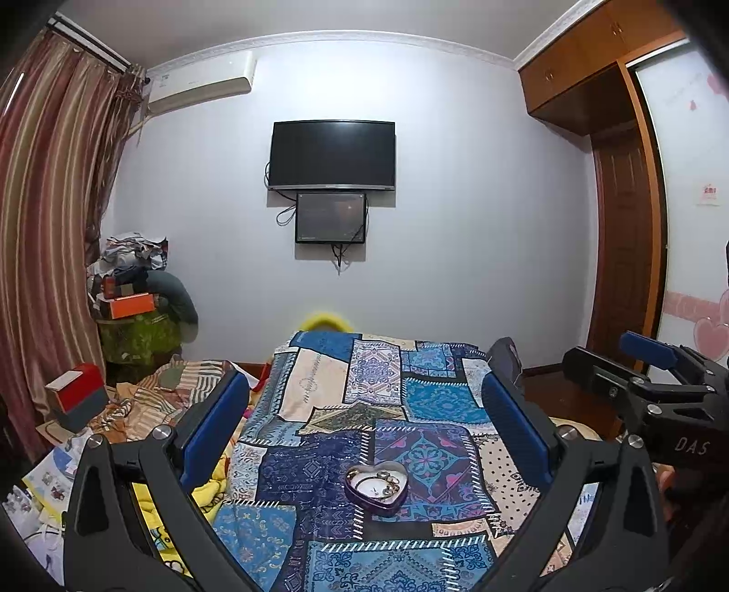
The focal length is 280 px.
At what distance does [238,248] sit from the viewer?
5.164ft

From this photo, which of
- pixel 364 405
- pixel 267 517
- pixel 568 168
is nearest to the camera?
pixel 267 517

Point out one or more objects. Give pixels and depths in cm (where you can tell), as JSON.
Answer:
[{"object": "blue patchwork blanket", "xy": [438, 401], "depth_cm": 76.5}, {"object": "wooden wardrobe", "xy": [624, 228]}, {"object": "purple heart-shaped tin", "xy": [376, 488], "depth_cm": 34.9}]

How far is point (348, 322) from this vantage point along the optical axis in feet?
5.587

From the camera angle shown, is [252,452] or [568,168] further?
[568,168]

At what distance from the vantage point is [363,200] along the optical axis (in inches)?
59.61

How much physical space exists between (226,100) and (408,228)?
1.535m

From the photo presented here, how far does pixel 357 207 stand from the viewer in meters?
1.517

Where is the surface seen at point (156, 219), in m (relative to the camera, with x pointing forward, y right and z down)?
(1.479, -1.432, -0.505)

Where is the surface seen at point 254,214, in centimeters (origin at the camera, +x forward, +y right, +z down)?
(154.9, -66.8, -47.7)

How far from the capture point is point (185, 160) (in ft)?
4.721

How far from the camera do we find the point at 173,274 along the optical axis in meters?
1.550

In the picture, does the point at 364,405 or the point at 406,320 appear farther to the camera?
the point at 406,320

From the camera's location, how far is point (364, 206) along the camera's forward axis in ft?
4.985

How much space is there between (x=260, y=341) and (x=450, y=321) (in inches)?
48.17

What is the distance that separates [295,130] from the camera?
1414mm

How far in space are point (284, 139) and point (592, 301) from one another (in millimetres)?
2595

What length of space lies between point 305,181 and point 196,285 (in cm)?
96.8
